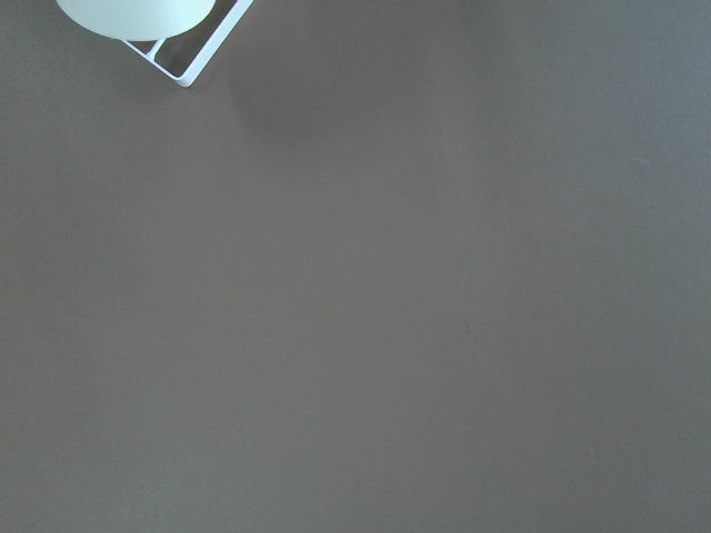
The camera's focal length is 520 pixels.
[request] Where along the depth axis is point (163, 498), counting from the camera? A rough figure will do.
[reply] Around 320mm
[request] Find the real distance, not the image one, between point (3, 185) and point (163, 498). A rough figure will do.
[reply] Around 215mm
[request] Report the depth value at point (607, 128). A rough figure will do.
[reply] Around 319mm
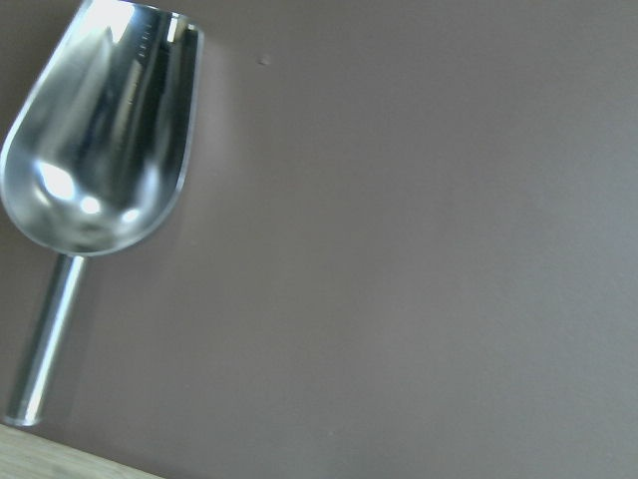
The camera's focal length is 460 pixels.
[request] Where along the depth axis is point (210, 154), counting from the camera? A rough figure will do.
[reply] Around 277mm
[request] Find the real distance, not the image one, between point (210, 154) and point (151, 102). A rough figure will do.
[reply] Around 43mm
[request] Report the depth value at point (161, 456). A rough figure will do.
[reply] Around 297mm
